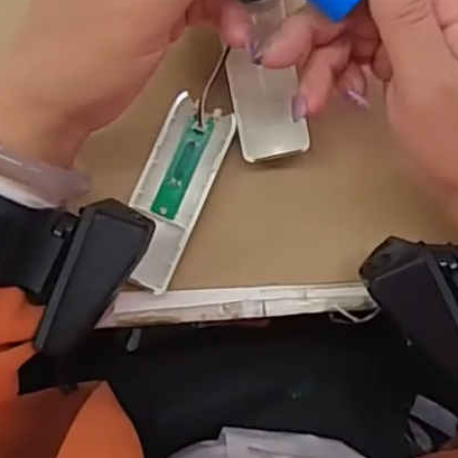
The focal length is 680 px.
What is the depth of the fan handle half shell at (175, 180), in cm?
33.9
